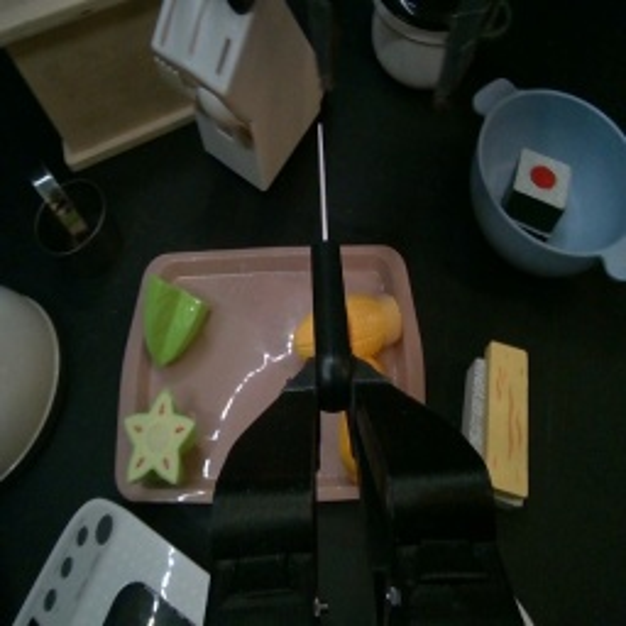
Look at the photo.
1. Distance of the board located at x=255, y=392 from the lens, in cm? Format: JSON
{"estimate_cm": 28.7}
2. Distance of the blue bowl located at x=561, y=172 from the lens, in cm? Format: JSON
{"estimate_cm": 29.0}
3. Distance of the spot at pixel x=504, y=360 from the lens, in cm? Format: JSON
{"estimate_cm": 26.1}
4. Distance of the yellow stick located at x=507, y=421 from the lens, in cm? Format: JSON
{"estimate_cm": 24.7}
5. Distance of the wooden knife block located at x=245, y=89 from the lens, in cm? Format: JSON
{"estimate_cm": 26.4}
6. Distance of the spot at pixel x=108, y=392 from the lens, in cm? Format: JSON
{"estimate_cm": 29.2}
